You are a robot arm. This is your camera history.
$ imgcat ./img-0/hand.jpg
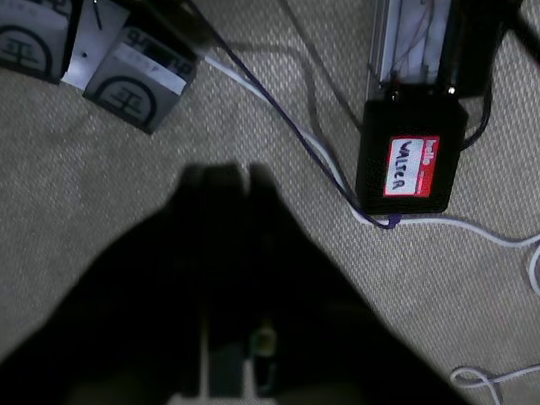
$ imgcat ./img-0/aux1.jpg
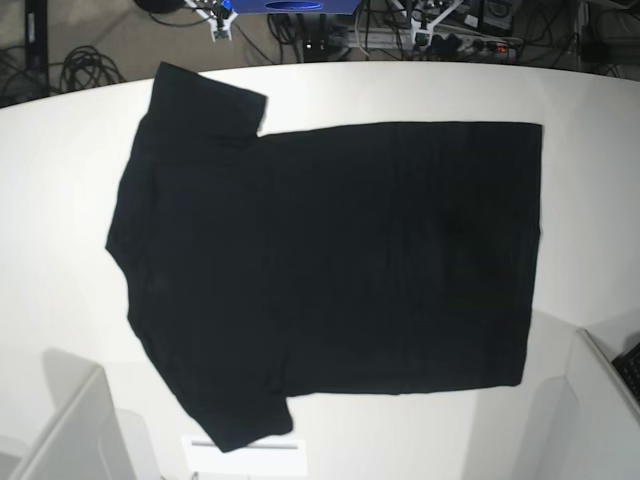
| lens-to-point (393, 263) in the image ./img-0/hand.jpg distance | 823 mm |
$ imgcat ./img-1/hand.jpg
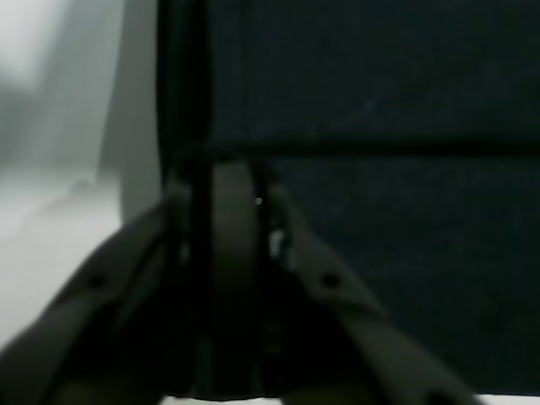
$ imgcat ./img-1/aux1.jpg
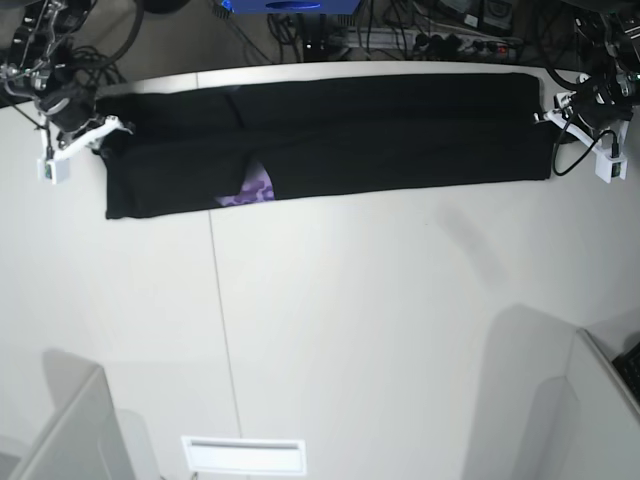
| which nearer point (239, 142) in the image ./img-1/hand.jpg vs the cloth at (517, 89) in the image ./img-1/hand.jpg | Point (239, 142) in the image ./img-1/hand.jpg |
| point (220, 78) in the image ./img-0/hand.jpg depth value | 640 mm |
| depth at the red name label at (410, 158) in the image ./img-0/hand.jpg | 611 mm |
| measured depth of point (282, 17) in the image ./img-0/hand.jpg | 605 mm |
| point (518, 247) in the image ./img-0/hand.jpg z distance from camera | 808 mm |
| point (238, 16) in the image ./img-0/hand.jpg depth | 604 mm |
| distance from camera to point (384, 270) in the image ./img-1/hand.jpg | 185 mm |
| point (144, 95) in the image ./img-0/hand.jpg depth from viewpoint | 607 mm |
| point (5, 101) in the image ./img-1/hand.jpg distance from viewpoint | 176 mm |
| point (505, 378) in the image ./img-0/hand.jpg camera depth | 984 mm |
